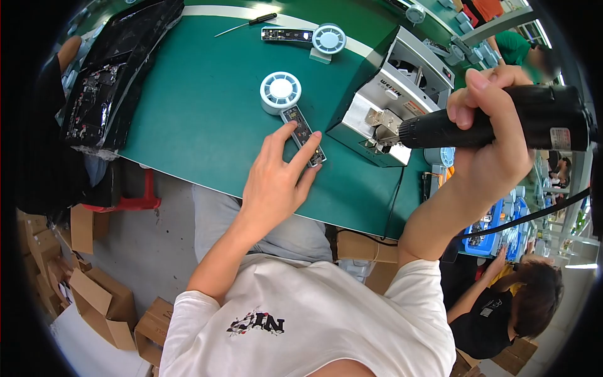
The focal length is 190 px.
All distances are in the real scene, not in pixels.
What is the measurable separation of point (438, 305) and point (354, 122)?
305 mm

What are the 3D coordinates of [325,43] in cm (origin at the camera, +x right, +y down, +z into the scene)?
(2.2, -25.6, 26.2)

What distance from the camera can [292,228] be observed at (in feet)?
1.46

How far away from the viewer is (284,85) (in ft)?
0.80

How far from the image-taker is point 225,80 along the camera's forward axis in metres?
0.28

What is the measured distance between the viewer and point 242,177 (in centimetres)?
29.0

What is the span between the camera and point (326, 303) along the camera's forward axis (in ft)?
0.90

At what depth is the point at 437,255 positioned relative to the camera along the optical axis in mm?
258

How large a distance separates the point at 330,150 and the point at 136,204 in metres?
1.10

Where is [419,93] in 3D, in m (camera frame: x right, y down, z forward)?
(0.137, -0.125, 0.196)

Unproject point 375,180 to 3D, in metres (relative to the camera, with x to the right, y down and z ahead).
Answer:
(0.119, -0.018, 0.350)

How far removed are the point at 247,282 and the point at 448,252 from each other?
49.7 cm

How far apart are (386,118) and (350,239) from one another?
678 mm

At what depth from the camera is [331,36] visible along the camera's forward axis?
0.825 ft

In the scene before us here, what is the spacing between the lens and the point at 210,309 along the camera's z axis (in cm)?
25.4

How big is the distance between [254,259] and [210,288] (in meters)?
0.16

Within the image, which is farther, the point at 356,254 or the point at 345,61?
the point at 356,254

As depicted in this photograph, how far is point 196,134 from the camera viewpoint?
0.889ft

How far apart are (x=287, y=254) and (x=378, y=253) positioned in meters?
0.52
